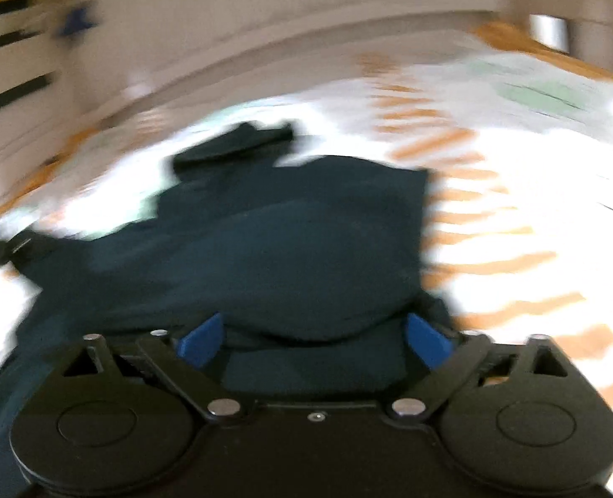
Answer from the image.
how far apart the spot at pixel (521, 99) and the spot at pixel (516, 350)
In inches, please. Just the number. 18.2
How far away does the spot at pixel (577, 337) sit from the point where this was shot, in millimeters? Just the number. 112
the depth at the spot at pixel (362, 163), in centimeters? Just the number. 28.0
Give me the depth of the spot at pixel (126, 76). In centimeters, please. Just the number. 104.4
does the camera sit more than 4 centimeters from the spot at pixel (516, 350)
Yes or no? Yes
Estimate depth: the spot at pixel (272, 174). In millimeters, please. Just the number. 333
